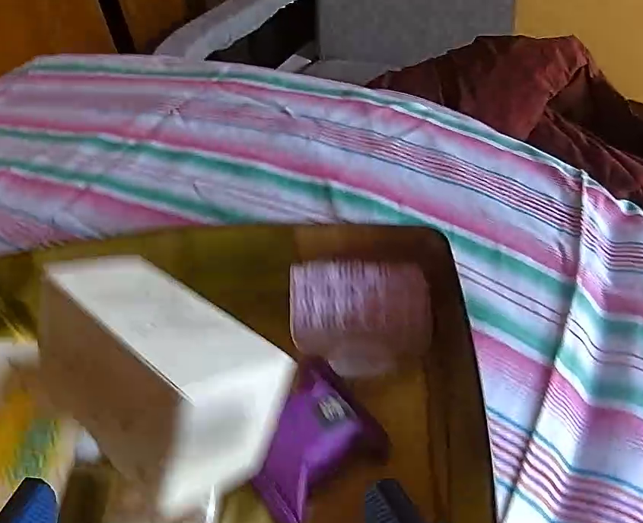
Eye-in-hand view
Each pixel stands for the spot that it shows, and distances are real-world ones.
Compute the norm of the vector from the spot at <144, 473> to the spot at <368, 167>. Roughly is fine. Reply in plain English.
The distance of the spot at <144, 473> from the spot at <368, 167> is about 26 centimeters.
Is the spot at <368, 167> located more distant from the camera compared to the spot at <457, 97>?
no
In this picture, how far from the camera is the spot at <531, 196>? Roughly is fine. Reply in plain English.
The spot at <531, 196> sits 31 centimeters from the camera.
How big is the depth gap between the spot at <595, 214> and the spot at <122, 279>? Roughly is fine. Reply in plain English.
With the spot at <122, 279> set to zero depth, the spot at <595, 214> sits at 14 centimeters.
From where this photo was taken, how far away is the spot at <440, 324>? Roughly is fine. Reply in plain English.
The camera depth at the spot at <440, 324> is 20 centimeters.
